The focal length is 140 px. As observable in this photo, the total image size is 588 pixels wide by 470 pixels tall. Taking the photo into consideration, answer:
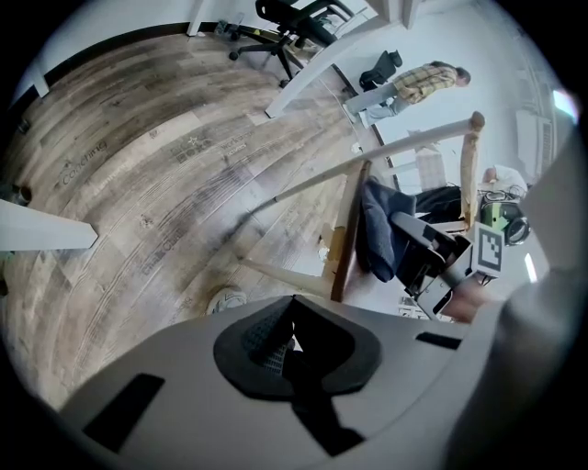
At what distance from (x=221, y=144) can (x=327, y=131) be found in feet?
2.883

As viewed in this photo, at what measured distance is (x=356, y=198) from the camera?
0.220 meters

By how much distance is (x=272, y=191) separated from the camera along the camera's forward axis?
1.955ft

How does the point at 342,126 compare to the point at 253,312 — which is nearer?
the point at 253,312

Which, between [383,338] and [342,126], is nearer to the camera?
[383,338]

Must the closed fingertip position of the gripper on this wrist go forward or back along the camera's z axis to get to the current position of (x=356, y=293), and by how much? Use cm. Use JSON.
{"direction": "forward", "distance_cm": 6.4}

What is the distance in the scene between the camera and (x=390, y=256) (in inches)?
6.46

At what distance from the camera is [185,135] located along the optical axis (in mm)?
372

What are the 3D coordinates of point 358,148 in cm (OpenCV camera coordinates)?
(71.9, -89.2, 127.5)

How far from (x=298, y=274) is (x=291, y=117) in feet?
2.976

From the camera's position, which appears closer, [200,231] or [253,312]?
[253,312]

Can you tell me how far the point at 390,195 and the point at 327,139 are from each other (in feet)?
3.228

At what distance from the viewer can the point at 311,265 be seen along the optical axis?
2.346 ft

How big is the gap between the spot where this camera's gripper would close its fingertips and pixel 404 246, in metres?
0.190

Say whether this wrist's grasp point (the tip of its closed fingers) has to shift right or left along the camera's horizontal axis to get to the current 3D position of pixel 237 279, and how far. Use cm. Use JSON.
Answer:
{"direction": "left", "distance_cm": 20.6}

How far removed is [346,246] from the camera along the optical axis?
183 millimetres

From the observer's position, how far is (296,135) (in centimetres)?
72.4

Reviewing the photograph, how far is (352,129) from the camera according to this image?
1.330 m

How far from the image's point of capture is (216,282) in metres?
0.426

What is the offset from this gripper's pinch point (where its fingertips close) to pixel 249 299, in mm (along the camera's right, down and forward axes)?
(-171, 212, 381)

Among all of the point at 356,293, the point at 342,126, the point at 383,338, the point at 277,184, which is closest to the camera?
the point at 383,338

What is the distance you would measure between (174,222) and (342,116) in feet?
5.825

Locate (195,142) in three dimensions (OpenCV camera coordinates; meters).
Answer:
(-0.354, -0.326, 0.397)

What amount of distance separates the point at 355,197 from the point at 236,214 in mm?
411

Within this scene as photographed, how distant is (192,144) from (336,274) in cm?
60.1

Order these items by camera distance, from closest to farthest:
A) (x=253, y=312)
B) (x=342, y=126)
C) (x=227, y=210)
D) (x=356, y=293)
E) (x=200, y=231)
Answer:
(x=253, y=312)
(x=356, y=293)
(x=200, y=231)
(x=227, y=210)
(x=342, y=126)

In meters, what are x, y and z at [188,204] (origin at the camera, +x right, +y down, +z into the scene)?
(-0.336, -0.088, 0.389)
